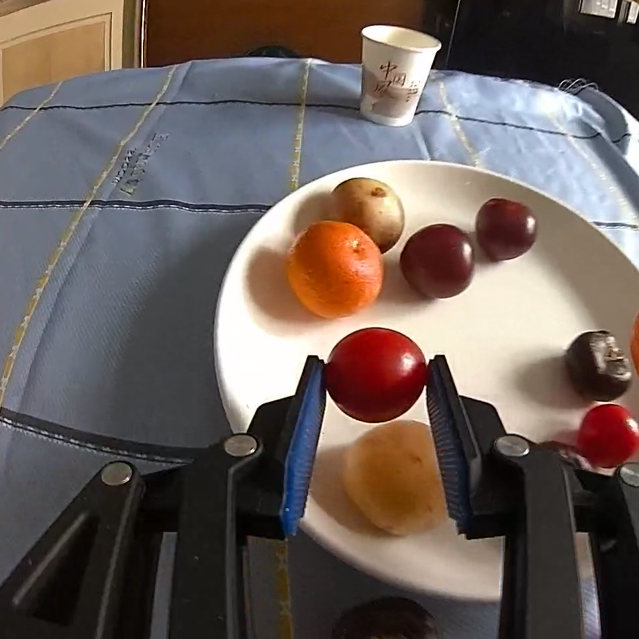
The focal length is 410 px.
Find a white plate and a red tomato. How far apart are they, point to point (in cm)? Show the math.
White plate: at (505, 332), depth ≈ 22.4 cm
Red tomato: at (374, 374), depth ≈ 11.2 cm
Gap in the image plane ≈ 7.5 cm
Depth gap = 22.4 - 11.2 = 11.2 cm
Straight-line distance = √(gap in the image plane² + depth gap²) = √(7.5² + 11.2²) = 13.5 cm
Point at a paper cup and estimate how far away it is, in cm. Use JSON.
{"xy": [397, 56], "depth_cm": 32.4}
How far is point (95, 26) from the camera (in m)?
0.790
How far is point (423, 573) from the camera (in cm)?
11.1
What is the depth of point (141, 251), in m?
0.227
